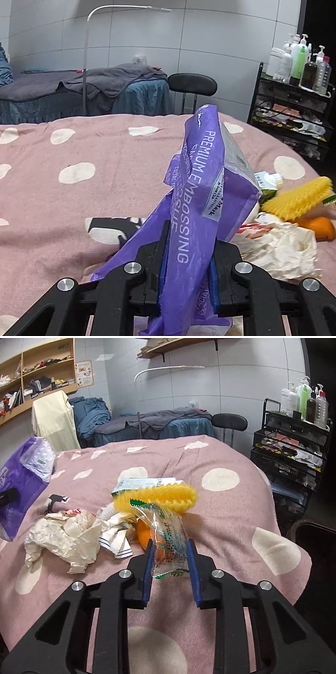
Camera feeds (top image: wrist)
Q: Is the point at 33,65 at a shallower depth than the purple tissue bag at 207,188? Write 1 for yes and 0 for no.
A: 0
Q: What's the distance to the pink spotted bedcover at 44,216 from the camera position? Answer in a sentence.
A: In camera coordinates, the pink spotted bedcover at 44,216 has a depth of 27.1 centimeters.
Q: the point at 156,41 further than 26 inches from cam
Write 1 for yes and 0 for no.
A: 1
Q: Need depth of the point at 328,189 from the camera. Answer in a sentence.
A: Measured from the camera, the point at 328,189 is 24.1 centimeters away.
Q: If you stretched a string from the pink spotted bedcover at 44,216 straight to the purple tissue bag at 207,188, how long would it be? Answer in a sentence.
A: The distance separating the pink spotted bedcover at 44,216 and the purple tissue bag at 207,188 is roughly 26.9 centimeters.
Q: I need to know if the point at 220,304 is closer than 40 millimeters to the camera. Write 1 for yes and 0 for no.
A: 0
